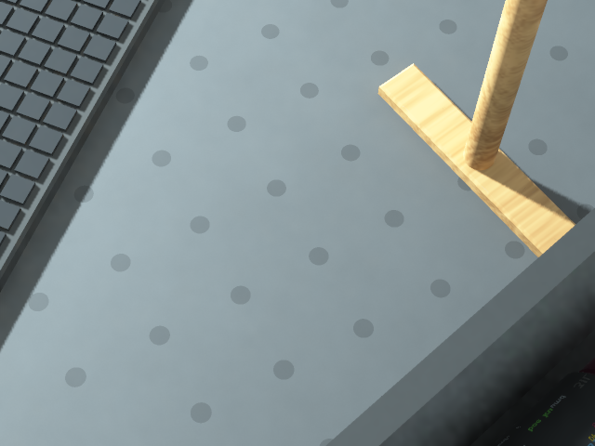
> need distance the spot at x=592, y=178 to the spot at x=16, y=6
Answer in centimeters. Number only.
39.7
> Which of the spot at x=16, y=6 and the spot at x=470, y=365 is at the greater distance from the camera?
spot at x=16, y=6
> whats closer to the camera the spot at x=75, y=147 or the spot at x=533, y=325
spot at x=533, y=325
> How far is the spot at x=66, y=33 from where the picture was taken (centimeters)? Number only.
77.6
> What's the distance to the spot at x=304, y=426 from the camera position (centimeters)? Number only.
67.4
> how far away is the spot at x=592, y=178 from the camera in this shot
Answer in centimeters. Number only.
75.1
